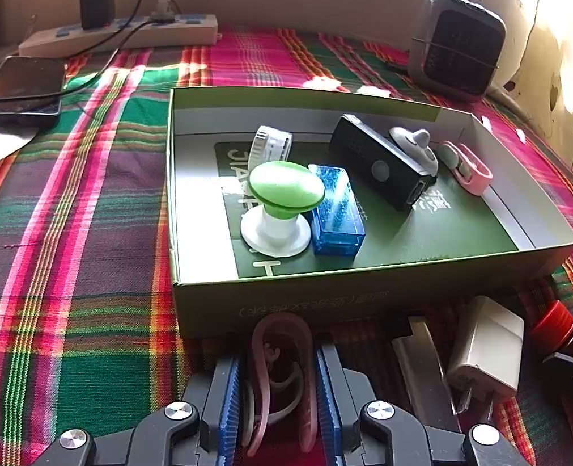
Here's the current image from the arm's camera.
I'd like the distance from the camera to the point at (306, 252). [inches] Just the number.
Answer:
6.4
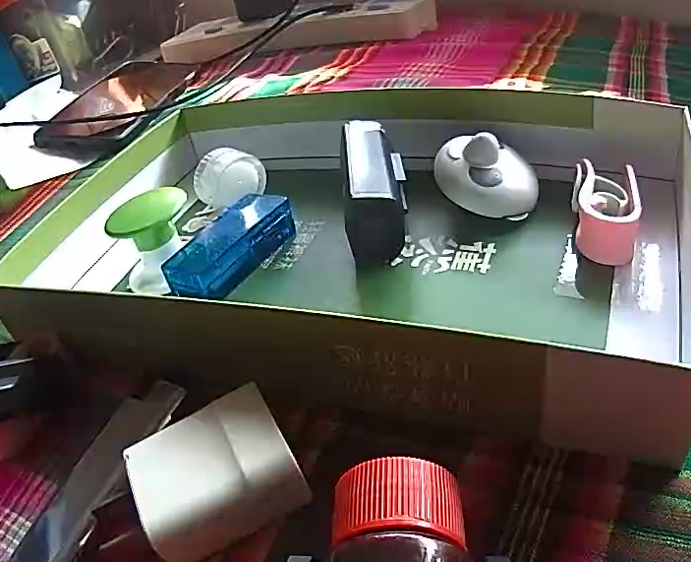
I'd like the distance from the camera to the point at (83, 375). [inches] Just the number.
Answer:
8.0
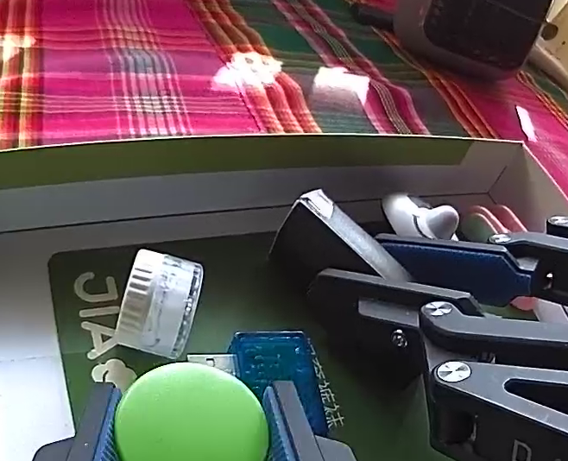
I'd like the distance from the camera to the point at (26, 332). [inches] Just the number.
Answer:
5.4
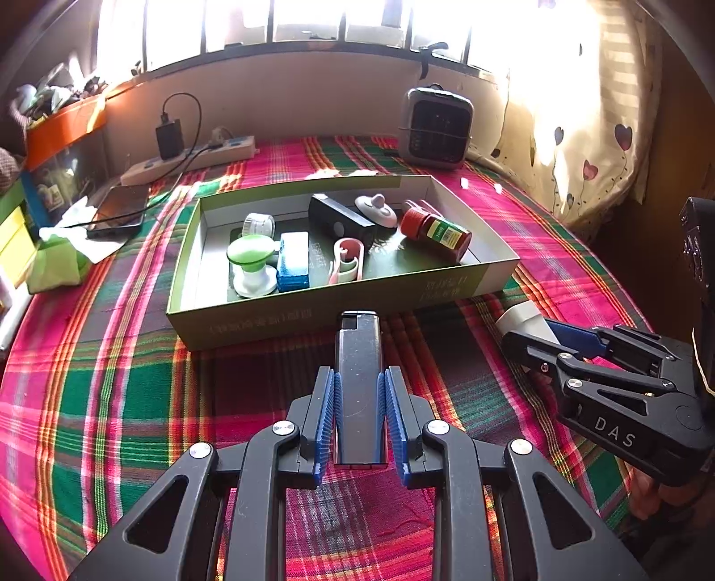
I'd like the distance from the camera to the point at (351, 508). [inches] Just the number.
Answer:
4.0
